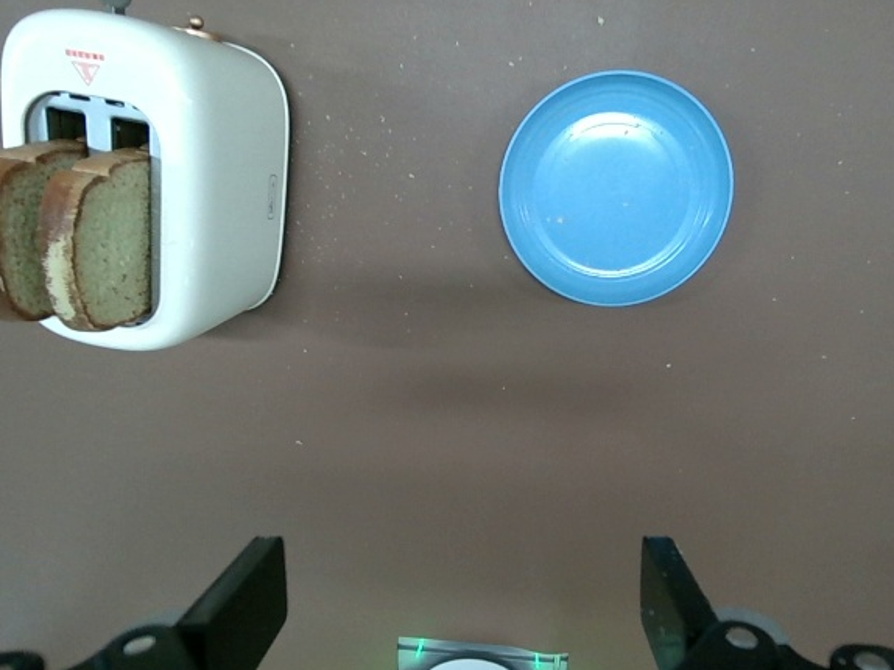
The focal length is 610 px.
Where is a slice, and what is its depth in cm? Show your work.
Pixel: (95, 228)
Edges: (95, 156), (95, 329)
Size in pixels = 329 - 156 = 173 px
Real size ≈ 10.3 cm
Distance from the camera = focal length * real size / size in pixels = 610 * 10.3 / 173 = 36.3 cm
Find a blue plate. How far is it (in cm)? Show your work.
Pixel: (617, 170)
Edges: (500, 188), (732, 188)
Size in pixels = 732 - 500 = 232 px
Real size ≈ 19.6 cm
Distance from the camera = focal length * real size / size in pixels = 610 * 19.6 / 232 = 51.5 cm
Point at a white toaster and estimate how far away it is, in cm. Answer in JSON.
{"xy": [119, 80], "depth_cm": 37.1}
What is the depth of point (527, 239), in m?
0.537
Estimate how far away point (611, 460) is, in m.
0.611
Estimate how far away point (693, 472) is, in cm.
61.2
